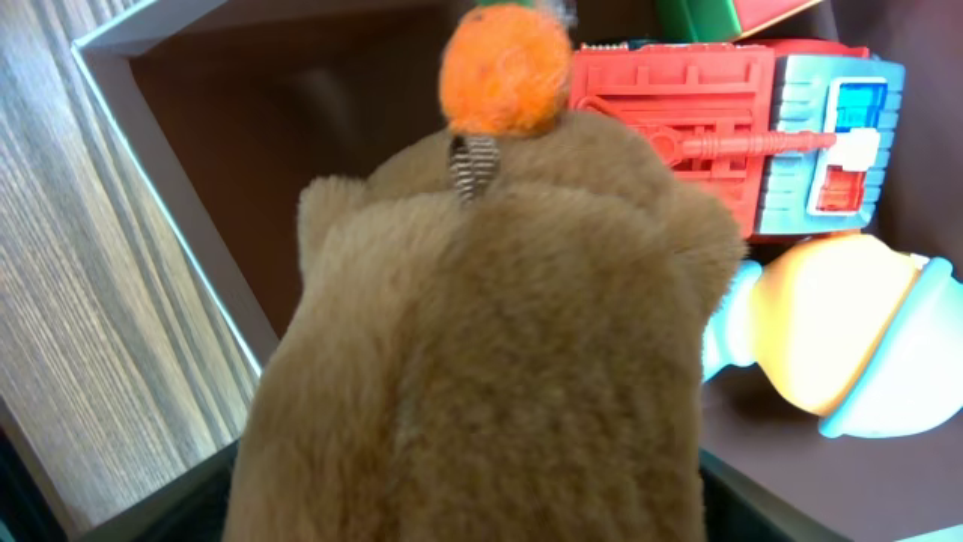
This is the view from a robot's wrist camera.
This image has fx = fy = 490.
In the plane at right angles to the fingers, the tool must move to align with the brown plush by 0.0 centimeters right and 2.9 centimeters up.
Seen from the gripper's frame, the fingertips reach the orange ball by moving 0.4 centimeters right, 6.5 centimeters up and 0.3 centimeters forward.
